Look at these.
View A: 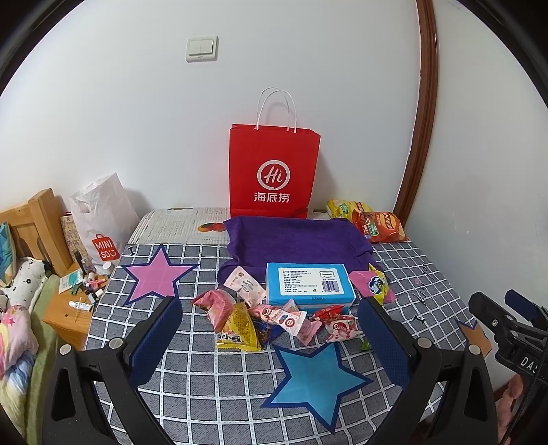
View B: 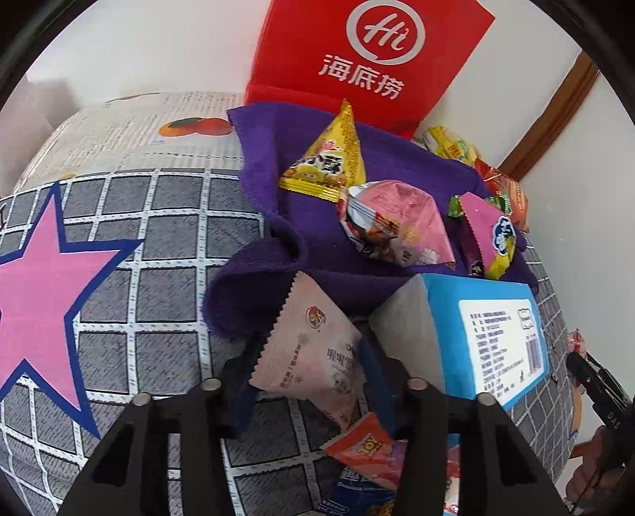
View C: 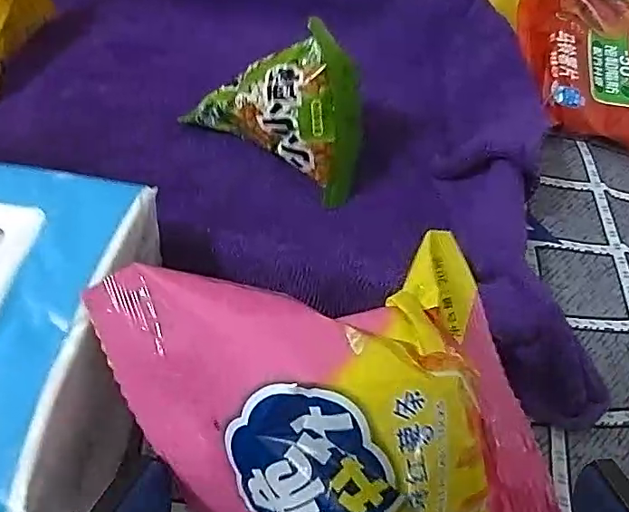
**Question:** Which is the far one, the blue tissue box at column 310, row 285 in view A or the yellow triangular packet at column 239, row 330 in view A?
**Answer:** blue tissue box

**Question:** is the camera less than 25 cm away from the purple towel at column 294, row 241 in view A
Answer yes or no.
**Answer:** no

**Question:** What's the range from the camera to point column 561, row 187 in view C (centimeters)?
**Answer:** 23.8

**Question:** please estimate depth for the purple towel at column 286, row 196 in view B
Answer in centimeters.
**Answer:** 17.6

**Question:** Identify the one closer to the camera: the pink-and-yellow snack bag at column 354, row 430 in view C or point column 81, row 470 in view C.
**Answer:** pink-and-yellow snack bag at column 354, row 430 in view C

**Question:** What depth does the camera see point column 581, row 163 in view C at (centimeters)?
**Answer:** 24.9

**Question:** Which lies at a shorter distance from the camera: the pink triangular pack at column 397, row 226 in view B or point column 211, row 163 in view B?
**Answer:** pink triangular pack at column 397, row 226 in view B

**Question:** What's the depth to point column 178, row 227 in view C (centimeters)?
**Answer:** 16.0

